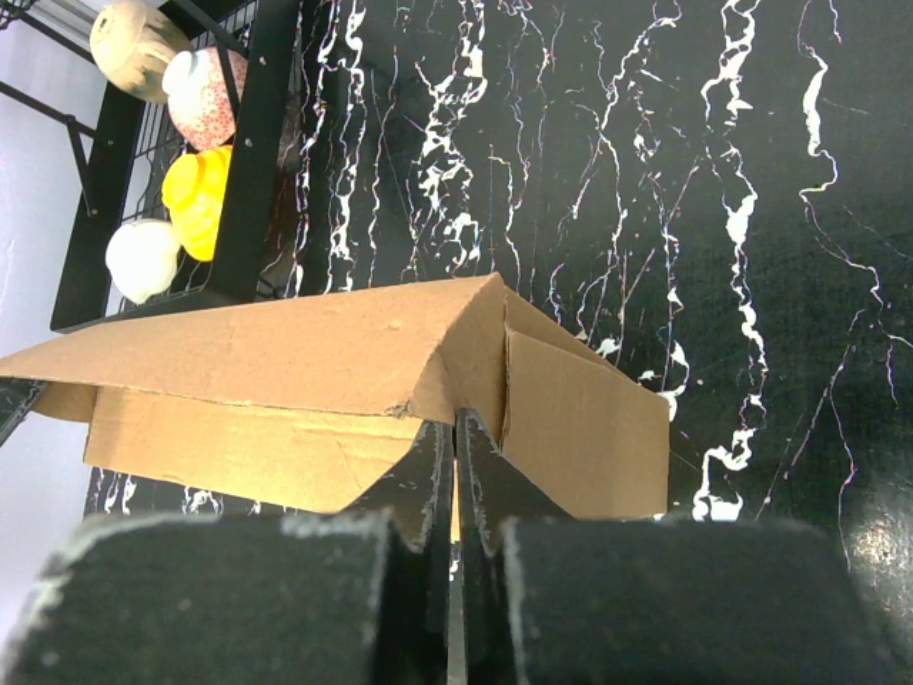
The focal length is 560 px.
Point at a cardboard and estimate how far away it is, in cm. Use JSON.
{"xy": [290, 378], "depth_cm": 16.7}
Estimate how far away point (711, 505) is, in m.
0.28
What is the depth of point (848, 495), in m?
0.25
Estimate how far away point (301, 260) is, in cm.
51.5
